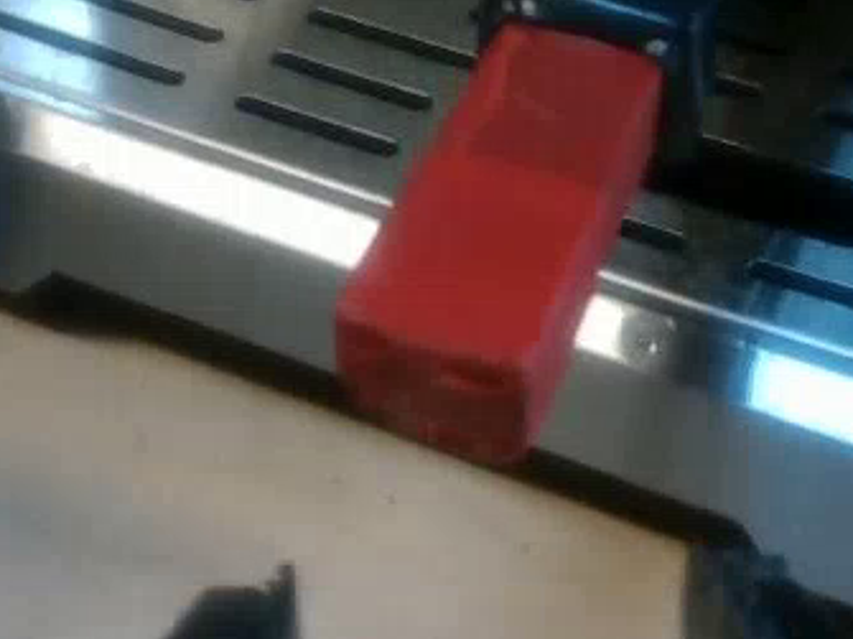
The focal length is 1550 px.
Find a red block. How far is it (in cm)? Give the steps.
Pixel: (467, 296)
Opposite edges: (400, 195), (594, 273)
Apparent size = √((594 - 400)² + (273 - 195)²) = 209 px
Physical size ≈ 2.3 cm
Distance from the camera = focal length · physical size / apparent size = 1550 · 2.3 / 209 = 17.1 cm
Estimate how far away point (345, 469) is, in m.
0.337
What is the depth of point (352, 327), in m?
0.161
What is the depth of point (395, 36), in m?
0.348
